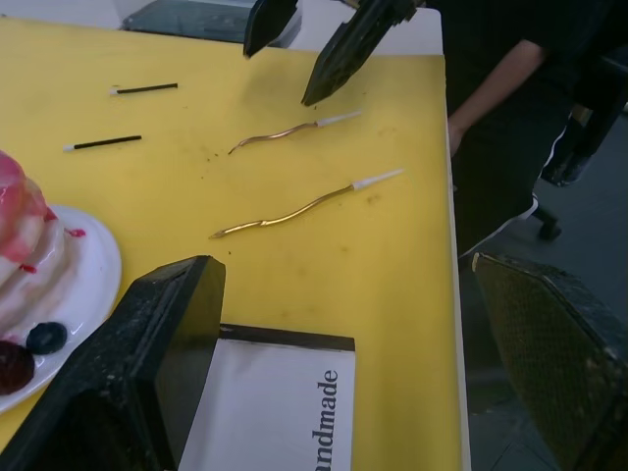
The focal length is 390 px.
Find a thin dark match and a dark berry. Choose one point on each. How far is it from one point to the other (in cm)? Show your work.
Thin dark match: pixel (130, 137), depth ≈ 28.3 cm
Dark berry: pixel (46, 339), depth ≈ 15.9 cm
Gap across the image ≈ 11.7 cm
Depth gap = 28.3 - 15.9 = 12.4 cm
Total distance = sqrt(gap across the image^2 + depth gap^2) = sqrt(11.7^2 + 12.4^2) = 17.0 cm
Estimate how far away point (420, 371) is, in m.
0.17
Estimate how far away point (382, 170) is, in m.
0.27
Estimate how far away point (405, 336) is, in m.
0.18
